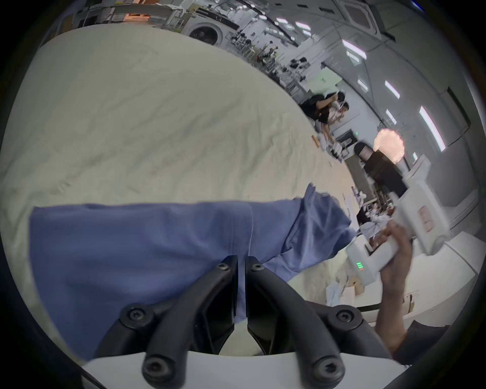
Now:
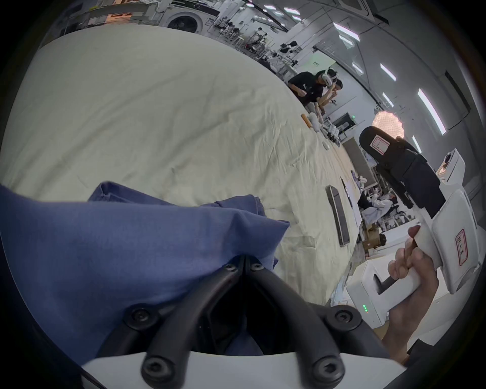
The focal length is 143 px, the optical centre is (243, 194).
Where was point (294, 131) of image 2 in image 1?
[308, 154]
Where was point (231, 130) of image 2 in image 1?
[277, 154]
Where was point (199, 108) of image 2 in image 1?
[259, 136]
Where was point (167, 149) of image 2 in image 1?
[251, 164]
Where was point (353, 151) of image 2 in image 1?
[355, 167]
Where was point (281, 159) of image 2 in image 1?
[303, 176]
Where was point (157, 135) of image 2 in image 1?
[244, 154]
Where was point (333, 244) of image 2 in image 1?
hidden
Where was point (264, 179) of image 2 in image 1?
[296, 188]
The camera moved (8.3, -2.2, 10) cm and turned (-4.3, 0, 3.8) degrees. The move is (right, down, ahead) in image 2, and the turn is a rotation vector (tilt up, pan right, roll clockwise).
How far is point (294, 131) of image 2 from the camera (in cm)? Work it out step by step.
In image 1: (308, 154)
Lens distortion: too large to triangulate
Depth by eye: about 34.8 cm
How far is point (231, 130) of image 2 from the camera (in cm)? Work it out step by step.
In image 1: (277, 154)
Lens distortion: too large to triangulate
Depth by eye: about 18.9 cm
